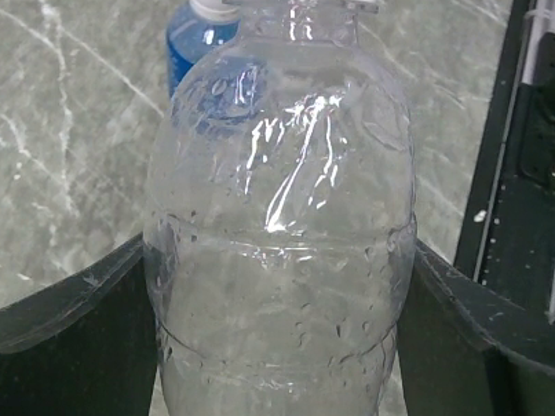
> Next: depth of pixel 475,205 minus depth of pixel 218,302.
38.2 cm
> Say whether pixel 313,331 is located less than 5.7 cm from the camera that shot this. Return a boolean.
False
> Now find how far pixel 179,163 is from pixel 313,331.
4.3 cm
> From the camera, how far is pixel 295,248?
10.2 cm
> Which one's nearer, pixel 269,80 or pixel 114,221?
Pixel 269,80
> distance camera pixel 179,163
11.0 cm
